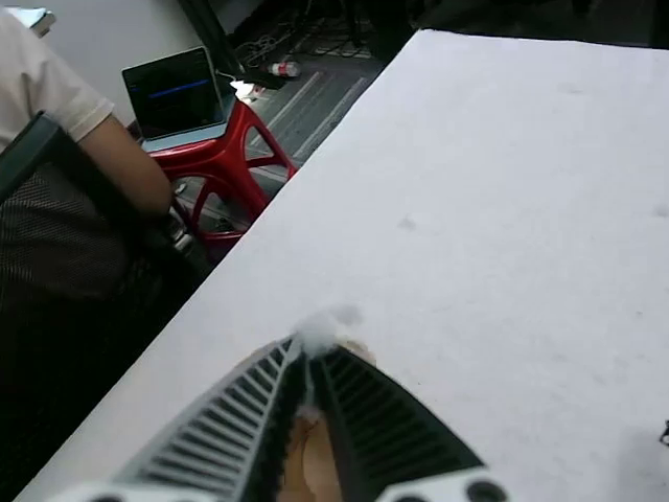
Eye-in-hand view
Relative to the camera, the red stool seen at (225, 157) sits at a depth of 121 cm.
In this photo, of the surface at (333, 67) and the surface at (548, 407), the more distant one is the surface at (333, 67).
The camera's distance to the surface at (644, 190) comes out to 40 cm.
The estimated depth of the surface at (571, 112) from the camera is 48 cm.
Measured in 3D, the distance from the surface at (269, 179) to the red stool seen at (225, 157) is 46 cm.
